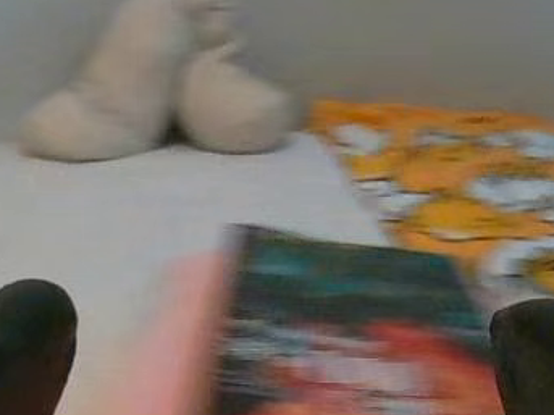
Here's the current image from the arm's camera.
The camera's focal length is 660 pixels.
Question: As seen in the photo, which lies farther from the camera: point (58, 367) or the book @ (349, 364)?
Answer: the book @ (349, 364)

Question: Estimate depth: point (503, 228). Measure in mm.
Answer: 775 mm

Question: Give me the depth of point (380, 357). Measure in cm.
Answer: 29.0 cm

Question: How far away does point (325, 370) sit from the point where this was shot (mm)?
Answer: 274 mm

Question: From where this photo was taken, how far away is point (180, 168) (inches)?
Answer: 39.9 in

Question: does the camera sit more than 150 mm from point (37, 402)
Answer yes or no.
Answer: no

